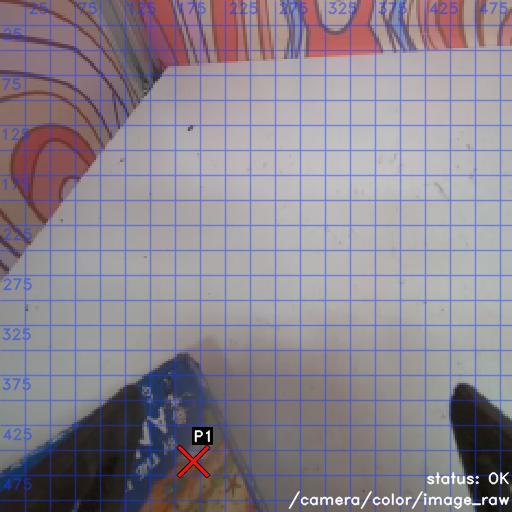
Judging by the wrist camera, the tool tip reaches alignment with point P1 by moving down.
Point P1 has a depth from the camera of 12 centimeters.
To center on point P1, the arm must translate left.
